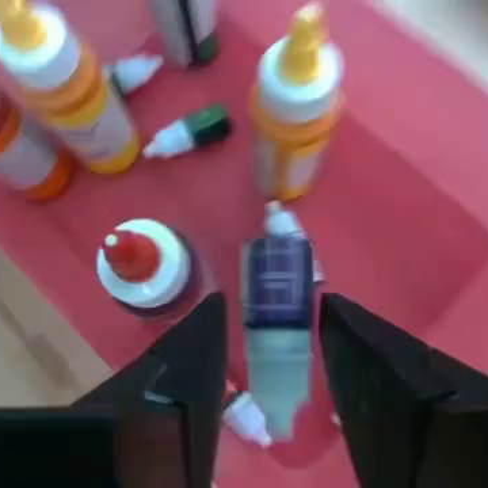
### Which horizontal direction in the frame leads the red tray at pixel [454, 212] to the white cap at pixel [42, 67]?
left

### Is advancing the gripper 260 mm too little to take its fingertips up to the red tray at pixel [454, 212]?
nope

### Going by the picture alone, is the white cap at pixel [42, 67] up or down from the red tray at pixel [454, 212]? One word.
up

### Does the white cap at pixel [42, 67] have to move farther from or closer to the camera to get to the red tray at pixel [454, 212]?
farther

